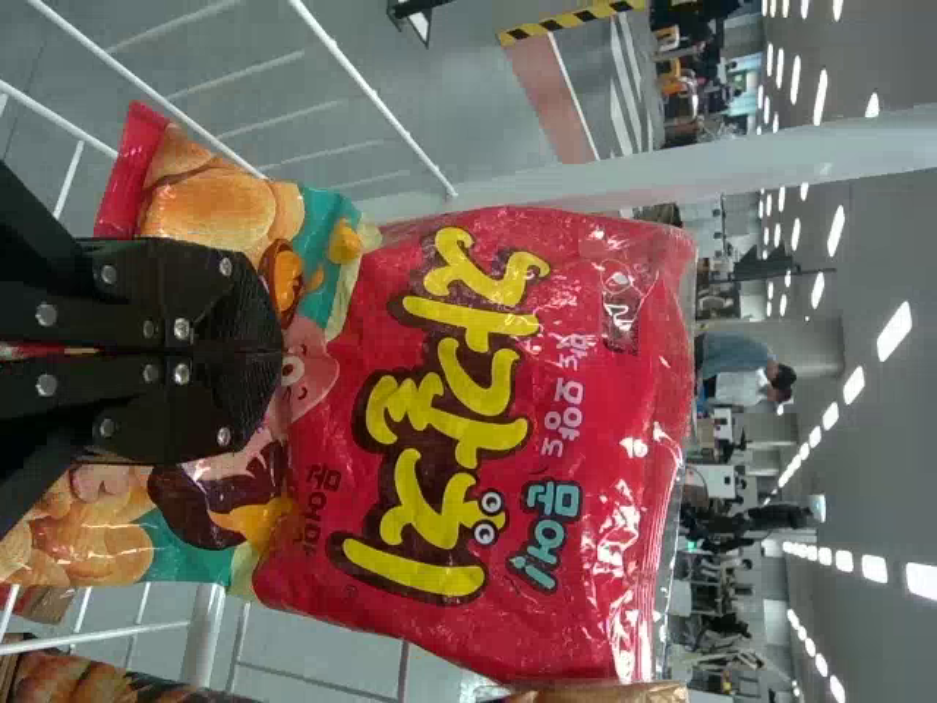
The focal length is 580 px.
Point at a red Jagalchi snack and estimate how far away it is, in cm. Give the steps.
Position in the image: (486, 460)
Edge pixels: (447, 656), (512, 208)
Span in the image = sqrt((512 - 447)**2 + (656 - 208)**2) = 453 px
Real span ~ 14.6 cm
Distance = focal length * real span / span in the image = 580 * 14.6 / 453 = 18.7 cm
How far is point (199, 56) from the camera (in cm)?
135.9
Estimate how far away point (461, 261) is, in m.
0.192
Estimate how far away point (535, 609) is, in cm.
16.6
